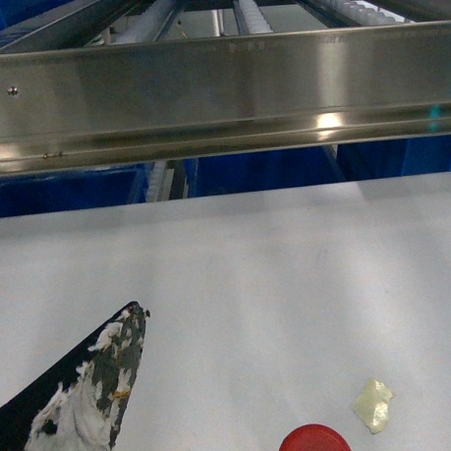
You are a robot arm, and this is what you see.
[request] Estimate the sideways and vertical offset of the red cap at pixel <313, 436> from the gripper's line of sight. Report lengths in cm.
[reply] 1.0 centimeters right and 11.9 centimeters down
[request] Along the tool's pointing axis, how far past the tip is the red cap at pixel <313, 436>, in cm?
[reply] 4.0 centimeters
